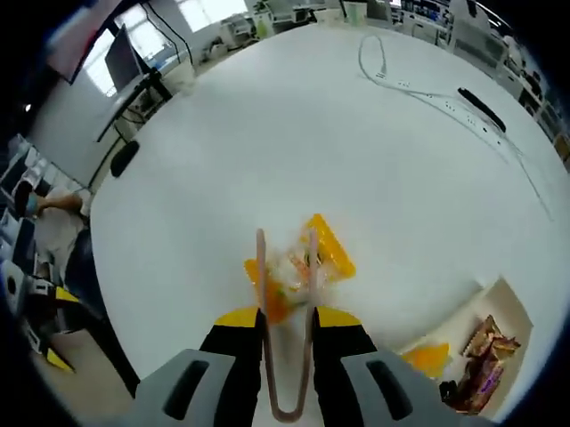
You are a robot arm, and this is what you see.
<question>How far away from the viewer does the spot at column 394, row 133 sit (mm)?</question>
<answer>about 169 millimeters</answer>
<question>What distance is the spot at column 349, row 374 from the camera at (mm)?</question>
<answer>about 44 millimeters</answer>
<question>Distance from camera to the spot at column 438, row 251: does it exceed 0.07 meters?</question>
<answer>yep</answer>
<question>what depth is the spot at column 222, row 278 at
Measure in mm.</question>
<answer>about 155 millimeters</answer>
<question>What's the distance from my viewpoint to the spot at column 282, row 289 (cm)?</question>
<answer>about 11.2 centimeters</answer>
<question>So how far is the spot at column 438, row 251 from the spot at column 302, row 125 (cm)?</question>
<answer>about 19.2 centimeters</answer>
